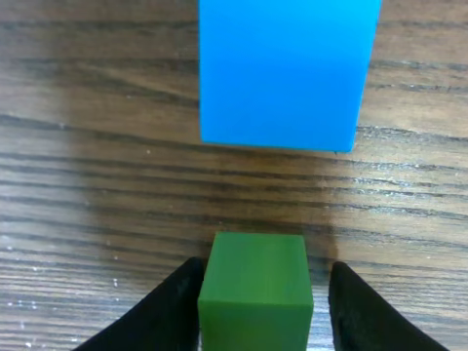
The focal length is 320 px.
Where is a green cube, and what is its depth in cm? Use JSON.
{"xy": [256, 301], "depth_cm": 7.2}
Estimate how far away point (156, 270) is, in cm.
10.0
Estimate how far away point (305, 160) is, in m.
0.084
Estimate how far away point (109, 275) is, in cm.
10.1
